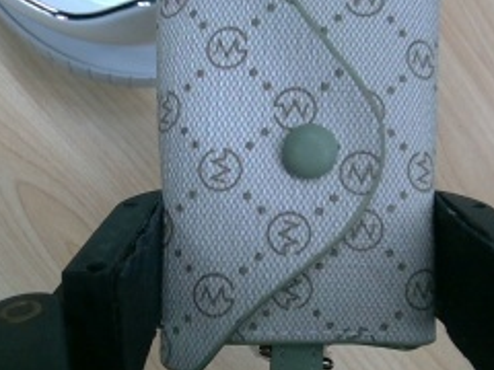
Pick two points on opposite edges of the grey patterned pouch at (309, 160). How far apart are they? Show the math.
Real size ≈ 5.3 cm
Endpoints: (163, 160), (433, 160)
Size in the image = 433 - 163 = 270 px
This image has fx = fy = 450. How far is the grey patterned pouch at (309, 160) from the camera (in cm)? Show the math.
Depth = focal length · real size / size in the image = 450 · 5.3 / 270 = 8.8 cm
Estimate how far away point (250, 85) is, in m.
0.085
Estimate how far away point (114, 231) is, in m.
0.079
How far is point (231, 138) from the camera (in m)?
0.085
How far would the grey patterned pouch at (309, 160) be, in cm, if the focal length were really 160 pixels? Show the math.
Depth = focal length · real size / size in the image = 160 · 5.3 / 270 = 3.1 cm
